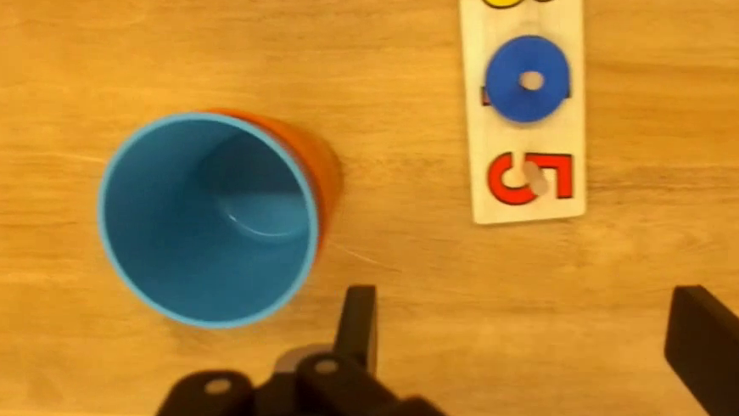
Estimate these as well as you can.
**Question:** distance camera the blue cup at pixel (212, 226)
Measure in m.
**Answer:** 0.311 metres

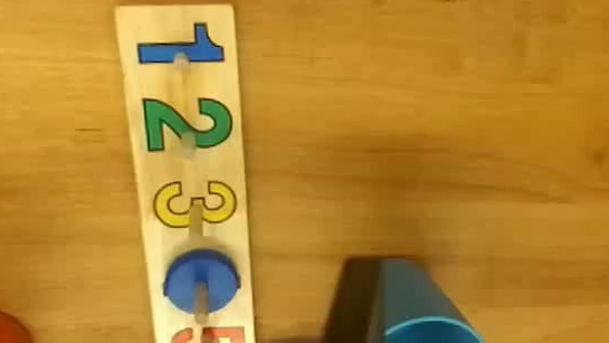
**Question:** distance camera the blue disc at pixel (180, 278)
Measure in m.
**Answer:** 0.455 metres

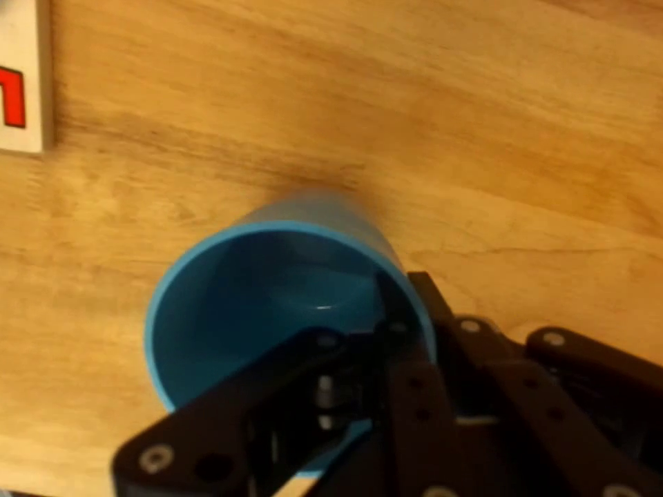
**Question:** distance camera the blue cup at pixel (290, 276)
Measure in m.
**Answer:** 0.224 metres

